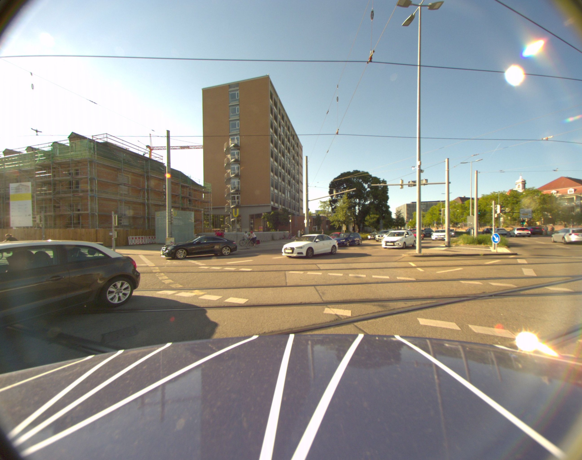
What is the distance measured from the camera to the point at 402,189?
62.3 ft

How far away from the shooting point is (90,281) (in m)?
3.76

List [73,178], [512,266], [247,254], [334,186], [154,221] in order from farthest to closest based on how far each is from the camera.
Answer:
[334,186] → [154,221] → [73,178] → [247,254] → [512,266]

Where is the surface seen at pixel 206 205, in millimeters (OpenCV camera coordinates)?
(-21843, -6872, 52188)

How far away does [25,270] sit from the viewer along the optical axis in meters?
3.33

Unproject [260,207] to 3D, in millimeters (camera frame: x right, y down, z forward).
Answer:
(-7697, -5839, 49132)

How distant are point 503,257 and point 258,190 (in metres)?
43.7

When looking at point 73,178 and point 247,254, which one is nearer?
point 247,254

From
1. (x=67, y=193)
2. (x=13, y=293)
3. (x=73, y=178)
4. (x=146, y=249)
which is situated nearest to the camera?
(x=13, y=293)

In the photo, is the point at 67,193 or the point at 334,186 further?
the point at 334,186

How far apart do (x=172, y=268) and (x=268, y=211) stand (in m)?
39.6

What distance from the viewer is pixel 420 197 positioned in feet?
38.2

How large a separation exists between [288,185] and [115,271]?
210 ft

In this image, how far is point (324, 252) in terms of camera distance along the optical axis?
508 inches

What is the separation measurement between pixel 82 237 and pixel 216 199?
31.7 m

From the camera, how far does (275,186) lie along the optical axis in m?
52.3

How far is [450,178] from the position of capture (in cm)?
1666

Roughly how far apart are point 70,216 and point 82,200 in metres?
3.11

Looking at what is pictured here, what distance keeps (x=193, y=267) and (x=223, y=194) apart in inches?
1755

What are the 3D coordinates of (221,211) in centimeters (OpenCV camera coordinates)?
(-1787, -530, 5171)

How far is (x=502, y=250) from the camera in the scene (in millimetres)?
16374

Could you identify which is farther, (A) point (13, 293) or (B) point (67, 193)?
(B) point (67, 193)

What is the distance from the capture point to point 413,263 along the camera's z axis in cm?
1007
